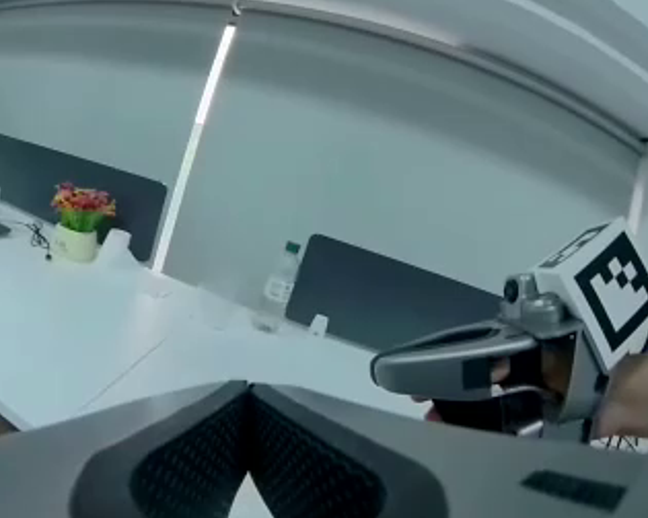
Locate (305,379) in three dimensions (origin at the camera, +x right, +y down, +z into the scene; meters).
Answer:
(-0.029, 0.228, 0.578)

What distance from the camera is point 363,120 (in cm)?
102.0

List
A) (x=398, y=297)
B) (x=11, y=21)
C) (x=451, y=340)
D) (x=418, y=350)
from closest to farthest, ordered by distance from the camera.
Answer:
(x=418, y=350)
(x=451, y=340)
(x=398, y=297)
(x=11, y=21)

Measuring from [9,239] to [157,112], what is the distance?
724mm

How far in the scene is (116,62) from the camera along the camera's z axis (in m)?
0.96

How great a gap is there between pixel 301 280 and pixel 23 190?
0.97m

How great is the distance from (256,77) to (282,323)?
85.6 centimetres

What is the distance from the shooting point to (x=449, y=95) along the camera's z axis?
39.86 inches

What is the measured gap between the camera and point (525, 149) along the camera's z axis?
1040mm

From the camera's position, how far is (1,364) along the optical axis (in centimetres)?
25.3

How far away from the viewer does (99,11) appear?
2.994 feet

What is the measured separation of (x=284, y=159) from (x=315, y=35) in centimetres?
47.8

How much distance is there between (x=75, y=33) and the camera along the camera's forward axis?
92.1 cm

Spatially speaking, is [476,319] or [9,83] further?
[9,83]

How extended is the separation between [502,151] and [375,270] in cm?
69.5

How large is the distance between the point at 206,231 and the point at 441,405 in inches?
39.49

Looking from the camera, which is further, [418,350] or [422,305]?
[422,305]

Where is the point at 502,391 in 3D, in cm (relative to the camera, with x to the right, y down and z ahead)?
(11.8, 8.6, 19.3)

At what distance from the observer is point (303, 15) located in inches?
37.29

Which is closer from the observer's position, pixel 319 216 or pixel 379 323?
pixel 379 323

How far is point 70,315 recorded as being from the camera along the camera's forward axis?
1.404 feet

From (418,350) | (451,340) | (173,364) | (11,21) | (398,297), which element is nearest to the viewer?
(418,350)

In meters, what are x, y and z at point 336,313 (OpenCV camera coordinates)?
(0.033, 0.139, 0.803)
